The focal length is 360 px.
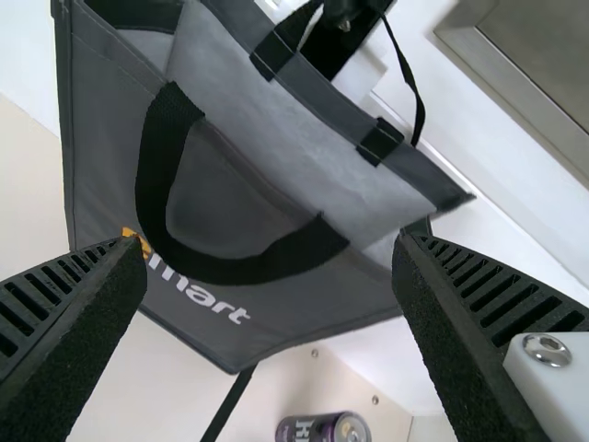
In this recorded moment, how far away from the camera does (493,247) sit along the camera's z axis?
35.9cm

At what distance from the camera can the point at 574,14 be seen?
0.34 metres

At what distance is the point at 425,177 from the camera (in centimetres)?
31.0

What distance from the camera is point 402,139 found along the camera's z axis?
0.960ft

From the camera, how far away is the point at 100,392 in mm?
447

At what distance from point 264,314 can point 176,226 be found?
121 mm

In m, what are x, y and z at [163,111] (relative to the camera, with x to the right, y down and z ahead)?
(-0.075, -0.061, 0.203)

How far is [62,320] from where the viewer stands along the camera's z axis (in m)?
0.07

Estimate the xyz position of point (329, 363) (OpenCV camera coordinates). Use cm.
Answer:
(5.8, 24.6, 62.2)

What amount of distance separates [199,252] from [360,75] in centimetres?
19.9

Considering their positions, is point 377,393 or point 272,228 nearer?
point 272,228

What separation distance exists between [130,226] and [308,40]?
22.8 cm

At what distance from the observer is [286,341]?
1.276ft

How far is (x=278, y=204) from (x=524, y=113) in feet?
1.13

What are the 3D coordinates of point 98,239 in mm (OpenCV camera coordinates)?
(-219, 21, 399)

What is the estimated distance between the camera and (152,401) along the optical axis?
470mm

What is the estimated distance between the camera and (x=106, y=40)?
21.0 centimetres

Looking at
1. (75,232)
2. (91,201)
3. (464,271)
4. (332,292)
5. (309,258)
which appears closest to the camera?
(464,271)

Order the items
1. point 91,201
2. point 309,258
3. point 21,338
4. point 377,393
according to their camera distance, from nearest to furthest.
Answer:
1. point 21,338
2. point 309,258
3. point 91,201
4. point 377,393

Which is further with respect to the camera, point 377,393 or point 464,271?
point 377,393

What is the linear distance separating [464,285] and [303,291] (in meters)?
0.21

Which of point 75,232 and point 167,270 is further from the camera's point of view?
point 75,232

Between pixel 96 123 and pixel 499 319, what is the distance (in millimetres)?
282
